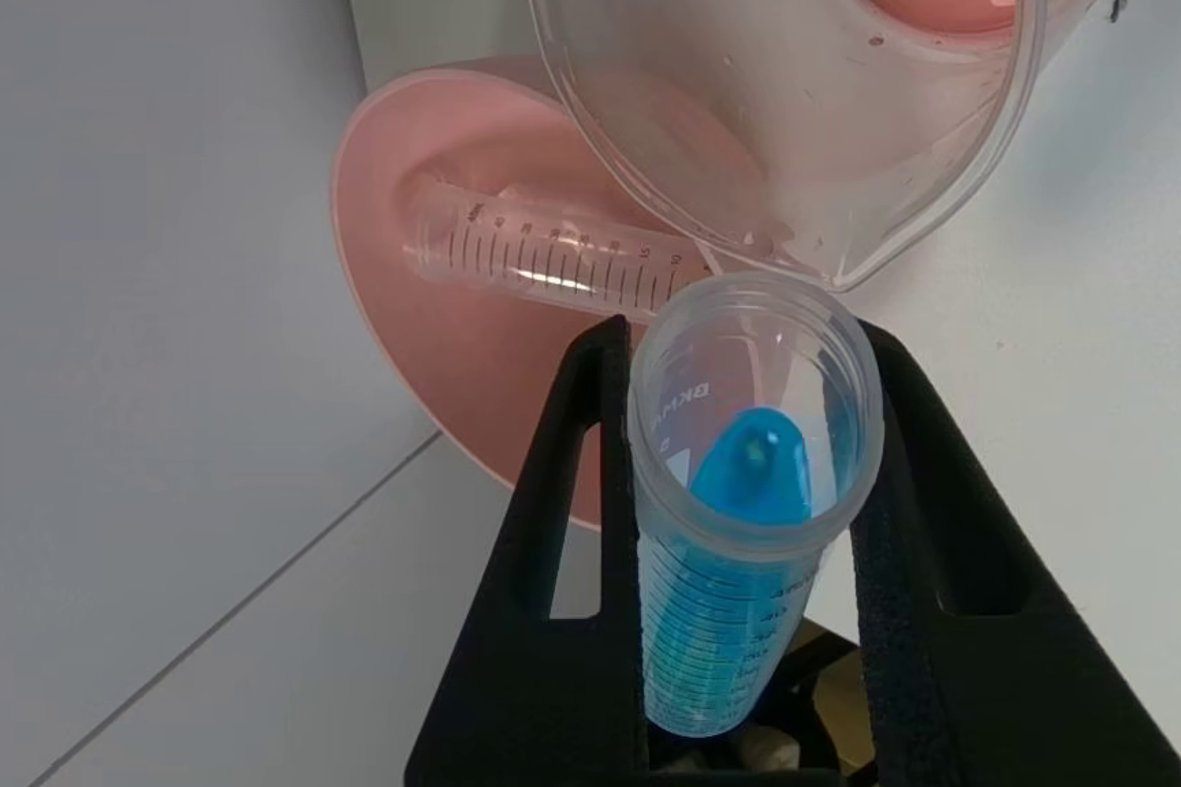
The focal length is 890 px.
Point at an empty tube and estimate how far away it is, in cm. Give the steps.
Position in the image: (548, 260)
Edges: (544, 302), (564, 211)
Size in pixels = sqrt((564 - 544)^2 + (302 - 211)^2) = 93 px
Physical size ≈ 2.8 cm
Depth = focal length * physical size / size in pixels = 890 * 2.8 / 93 = 26.8 cm
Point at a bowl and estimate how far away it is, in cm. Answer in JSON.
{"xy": [412, 302], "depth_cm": 30.0}
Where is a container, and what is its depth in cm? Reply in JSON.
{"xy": [808, 96], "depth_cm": 24.8}
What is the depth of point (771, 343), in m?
0.115
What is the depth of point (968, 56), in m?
0.212
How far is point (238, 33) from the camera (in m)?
0.289
